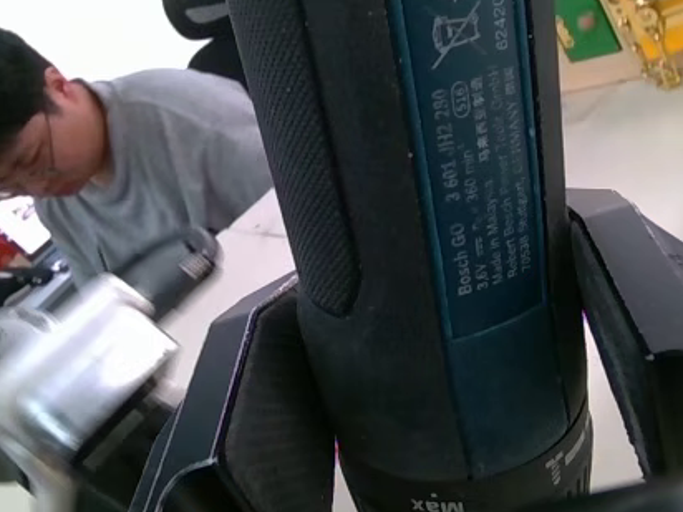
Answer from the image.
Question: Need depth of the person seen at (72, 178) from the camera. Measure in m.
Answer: Estimated at 0.922 metres.

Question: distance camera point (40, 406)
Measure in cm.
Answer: About 17.8 centimetres from the camera.

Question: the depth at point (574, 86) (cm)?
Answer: Around 48.2 centimetres.

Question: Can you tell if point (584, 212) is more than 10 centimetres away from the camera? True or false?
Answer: false

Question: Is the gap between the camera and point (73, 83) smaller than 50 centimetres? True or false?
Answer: false

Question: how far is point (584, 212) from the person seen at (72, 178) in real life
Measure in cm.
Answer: I'd say 94.3 centimetres.

